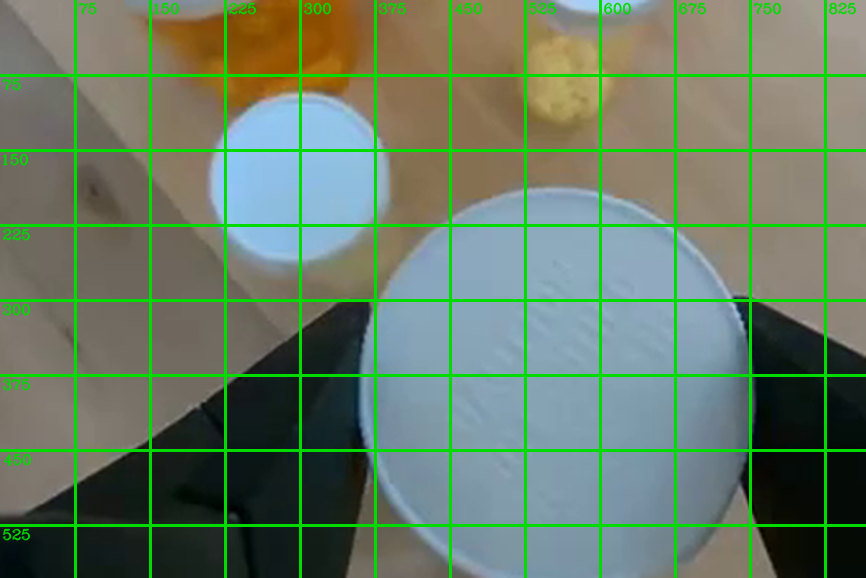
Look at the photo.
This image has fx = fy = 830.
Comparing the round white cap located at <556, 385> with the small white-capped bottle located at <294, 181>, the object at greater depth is the small white-capped bottle.
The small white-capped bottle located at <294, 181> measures 26 millimeters across.
